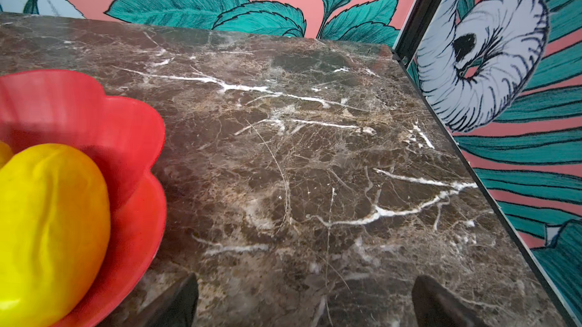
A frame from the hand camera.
gripper advance to level with the round yellow fruit at <54, 193>: 4cm.
range to the red flower-shaped fruit bowl at <56, 107> from gripper tips: 25cm.
the round yellow fruit at <54, 193> L/R: Left.
